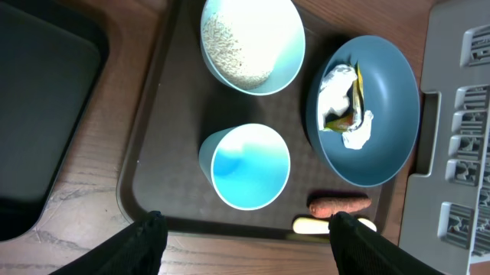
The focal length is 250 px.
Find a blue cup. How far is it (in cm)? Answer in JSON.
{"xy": [243, 153], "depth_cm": 29.5}
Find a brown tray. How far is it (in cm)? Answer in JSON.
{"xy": [191, 107], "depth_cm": 27.6}
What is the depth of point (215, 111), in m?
0.29
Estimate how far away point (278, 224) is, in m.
0.33
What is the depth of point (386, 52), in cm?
35.0
